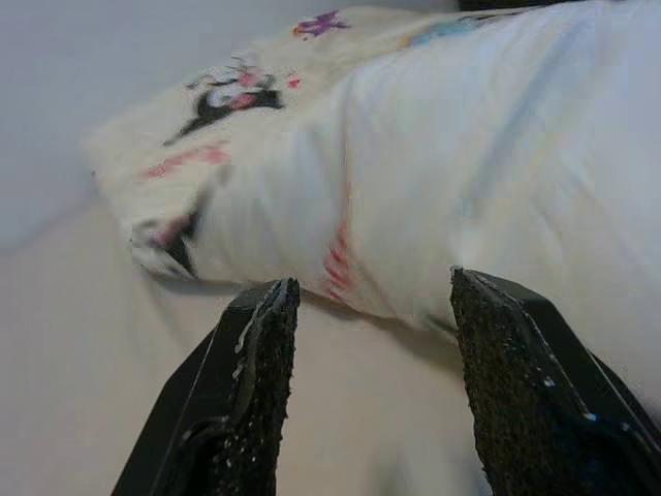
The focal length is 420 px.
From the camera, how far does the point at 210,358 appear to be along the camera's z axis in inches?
2.86

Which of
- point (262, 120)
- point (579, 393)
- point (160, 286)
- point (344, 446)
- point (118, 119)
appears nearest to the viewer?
point (579, 393)

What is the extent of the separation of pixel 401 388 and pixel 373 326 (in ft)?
0.181

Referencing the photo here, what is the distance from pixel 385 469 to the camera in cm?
26.8

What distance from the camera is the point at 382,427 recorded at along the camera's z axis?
286 millimetres

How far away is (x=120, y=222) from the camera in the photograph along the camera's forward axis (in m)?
0.599

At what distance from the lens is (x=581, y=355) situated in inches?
2.68

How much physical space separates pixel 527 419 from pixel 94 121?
910 millimetres

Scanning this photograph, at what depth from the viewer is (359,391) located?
0.308 meters

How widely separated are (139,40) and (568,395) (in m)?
0.917

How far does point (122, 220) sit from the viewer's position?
0.597 metres

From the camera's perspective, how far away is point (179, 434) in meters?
0.060

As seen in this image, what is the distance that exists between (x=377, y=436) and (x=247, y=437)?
0.240 m

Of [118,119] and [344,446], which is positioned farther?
[118,119]

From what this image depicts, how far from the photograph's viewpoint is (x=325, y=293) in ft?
1.146

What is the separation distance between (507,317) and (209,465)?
5.6cm

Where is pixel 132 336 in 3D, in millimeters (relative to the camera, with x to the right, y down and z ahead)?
(-215, 94, 453)

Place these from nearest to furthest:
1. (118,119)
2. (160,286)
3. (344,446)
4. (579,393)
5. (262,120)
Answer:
(579,393)
(344,446)
(160,286)
(262,120)
(118,119)

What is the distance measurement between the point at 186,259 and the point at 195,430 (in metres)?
0.423

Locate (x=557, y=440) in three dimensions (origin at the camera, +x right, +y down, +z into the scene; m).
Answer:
(0.033, 0.029, 0.063)

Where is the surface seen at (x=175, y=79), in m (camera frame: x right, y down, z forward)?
(-0.307, -0.328, 0.819)

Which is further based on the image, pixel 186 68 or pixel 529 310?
pixel 186 68
